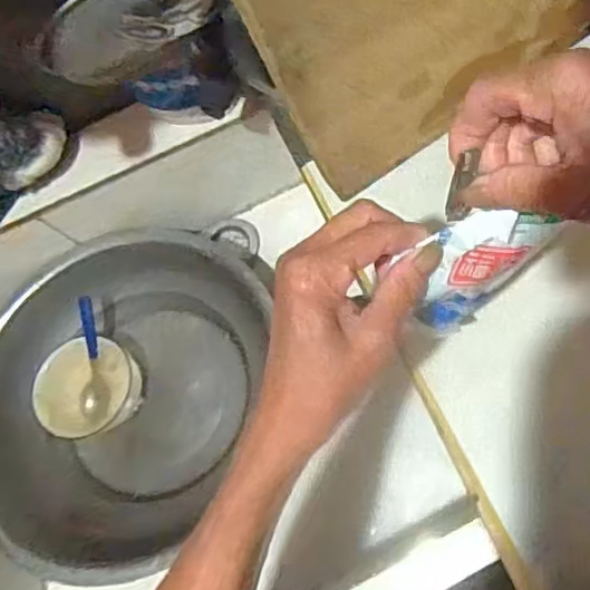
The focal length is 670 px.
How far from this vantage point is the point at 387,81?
53.4 cm

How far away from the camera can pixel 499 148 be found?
0.304 m

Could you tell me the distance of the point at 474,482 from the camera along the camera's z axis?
55.0 cm

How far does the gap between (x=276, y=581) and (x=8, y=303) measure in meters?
0.431

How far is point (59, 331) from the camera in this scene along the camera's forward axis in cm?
87.8

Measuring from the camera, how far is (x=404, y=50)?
513 millimetres

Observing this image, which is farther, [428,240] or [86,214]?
[86,214]

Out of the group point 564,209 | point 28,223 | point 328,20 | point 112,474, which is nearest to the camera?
point 564,209

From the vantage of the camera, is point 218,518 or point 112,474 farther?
point 112,474

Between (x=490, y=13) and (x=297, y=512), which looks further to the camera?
(x=297, y=512)

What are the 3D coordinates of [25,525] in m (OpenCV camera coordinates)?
(-0.281, 0.245, 0.853)

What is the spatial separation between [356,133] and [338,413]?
304mm

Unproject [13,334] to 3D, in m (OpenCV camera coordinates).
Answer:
(-0.306, 0.037, 0.862)

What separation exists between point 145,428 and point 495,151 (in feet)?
2.291

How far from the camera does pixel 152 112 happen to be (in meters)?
0.772

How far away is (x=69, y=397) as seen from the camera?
84.9 cm

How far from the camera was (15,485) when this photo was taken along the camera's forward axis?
0.854m

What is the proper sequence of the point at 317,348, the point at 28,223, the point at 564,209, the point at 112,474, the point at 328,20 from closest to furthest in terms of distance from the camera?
1. the point at 564,209
2. the point at 317,348
3. the point at 328,20
4. the point at 28,223
5. the point at 112,474

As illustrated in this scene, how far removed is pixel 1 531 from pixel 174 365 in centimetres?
23.8

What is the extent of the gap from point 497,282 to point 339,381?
0.131 meters

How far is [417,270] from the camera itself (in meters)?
0.344

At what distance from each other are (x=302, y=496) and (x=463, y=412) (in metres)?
0.306

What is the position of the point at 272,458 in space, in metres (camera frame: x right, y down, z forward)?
(-0.007, 0.076, 0.340)
